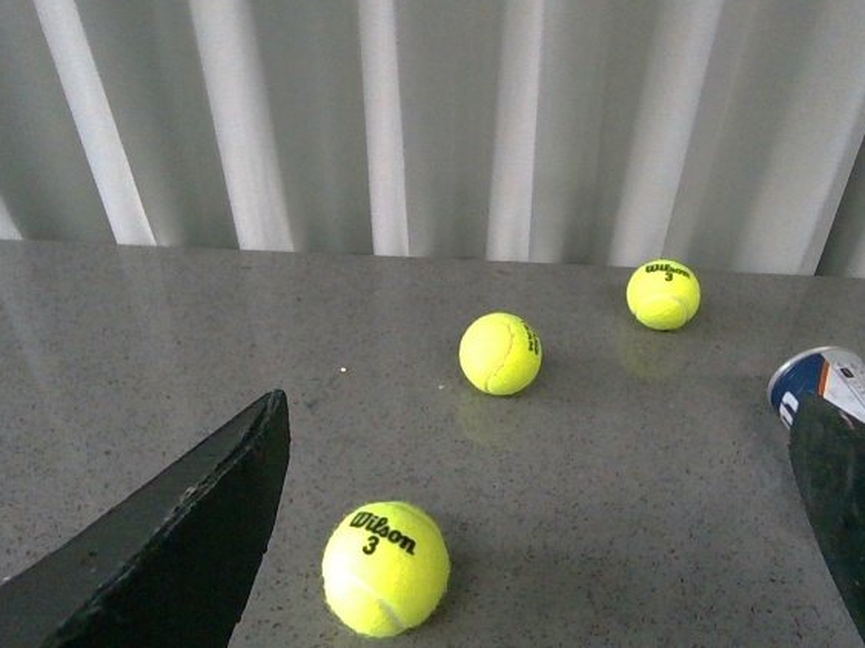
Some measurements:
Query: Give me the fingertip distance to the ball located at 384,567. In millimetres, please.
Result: 248 millimetres.
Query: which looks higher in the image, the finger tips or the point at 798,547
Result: The finger tips.
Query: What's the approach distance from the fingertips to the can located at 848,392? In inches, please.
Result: 9.0 inches.
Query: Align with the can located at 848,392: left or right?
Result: Right.
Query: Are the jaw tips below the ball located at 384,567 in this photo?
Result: No.
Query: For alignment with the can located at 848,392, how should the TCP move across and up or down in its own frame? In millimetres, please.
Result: Right by 229 millimetres, down by 184 millimetres.
